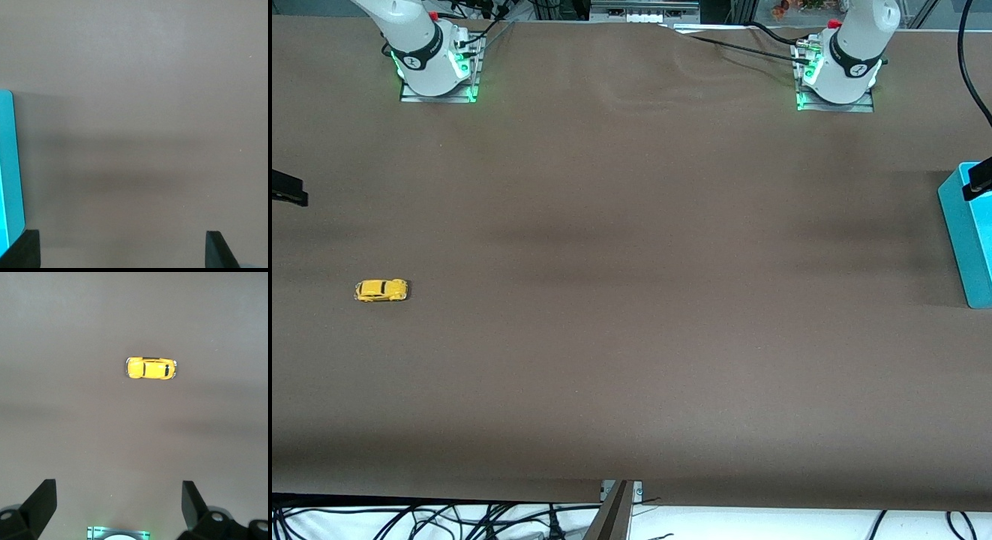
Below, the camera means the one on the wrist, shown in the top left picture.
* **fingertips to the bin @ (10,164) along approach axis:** 37.1 centimeters
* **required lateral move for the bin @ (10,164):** Left
